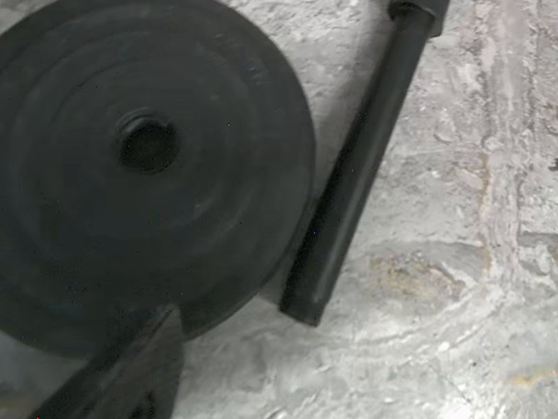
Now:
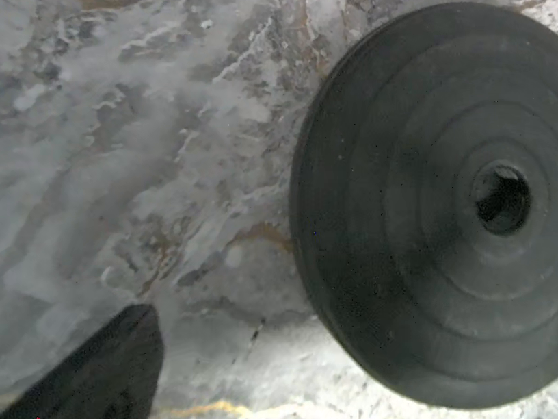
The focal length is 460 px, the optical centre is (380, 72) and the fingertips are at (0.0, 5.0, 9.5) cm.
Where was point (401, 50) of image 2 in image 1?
[30, 30]
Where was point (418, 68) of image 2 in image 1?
[46, 43]
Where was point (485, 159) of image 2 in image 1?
[122, 111]
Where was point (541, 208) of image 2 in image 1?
[192, 144]
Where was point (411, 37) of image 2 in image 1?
[43, 18]
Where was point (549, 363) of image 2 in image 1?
[231, 287]
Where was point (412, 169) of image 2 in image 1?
[37, 131]
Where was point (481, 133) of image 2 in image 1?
[117, 88]
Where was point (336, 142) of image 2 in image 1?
out of view
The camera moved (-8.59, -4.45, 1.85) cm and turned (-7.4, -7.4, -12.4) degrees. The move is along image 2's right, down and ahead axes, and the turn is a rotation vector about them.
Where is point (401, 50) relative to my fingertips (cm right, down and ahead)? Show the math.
Match in image 1: (30, 30)
Lens distortion: small
Without the rotation = (30, 30) rotated by (7.4, 7.4, 12.4) degrees = (129, -89)
Shift in x = 129 - 401 = -272 px
Pixels from centre = 129 - 380 = -251 px
Depth = (focal length · move right - pixels from centre · move ahead) / shift = (460 · (-8.59) - (-251) · 1.85) / (-272) = (-3951.4 - (-464.35)) / (-272) = -3487.05 / (-272) = 12.8 cm
Right of the camera = (x - centre x) · depth / focal length = (401 - 380) · 12.8 / 460 = 0.6 cm
Down from the camera = (y - centre y) · depth / focal length = (50 - 72) · 12.8 / 460 = -0.6 cm
From the fingertips = (right, down, depth) - fingertips = (0.6, -0.6, 12.8) - (0.0, 5.0, 9.5) = (0.6, -5.6, 3.3) cm
Is that point where the fingertips would close? no
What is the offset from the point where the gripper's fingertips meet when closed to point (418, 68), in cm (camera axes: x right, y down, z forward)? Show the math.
Match in image 1: (46, 43)
Lens distortion: small
Without the rotation = (46, 43) rotated by (7.4, 7.4, 12.4) degrees = (141, -74)
Shift in x = 141 - 418 = -277 px
Pixels from centre = 141 - 380 = -239 px
Depth = (focal length · move right - pixels from centre · move ahead) / shift = (460 · (-8.59) - (-239) · 1.85) / (-277) = (-3951.4 - (-442.15)) / (-277) = -3509.25 / (-277) = 12.7 cm
Right of the camera = (x - centre x) · depth / focal length = (418 - 380) · 12.7 / 460 = 1.0 cm
Down from the camera = (y - centre y) · depth / focal length = (68 - 72) · 12.7 / 460 = -0.1 cm
From the fingertips = (right, down, depth) - fingertips = (1.0, -0.1, 12.7) - (0.0, 5.0, 9.5) = (1.0, -5.1, 3.2) cm
Is that point where the fingertips would close? no
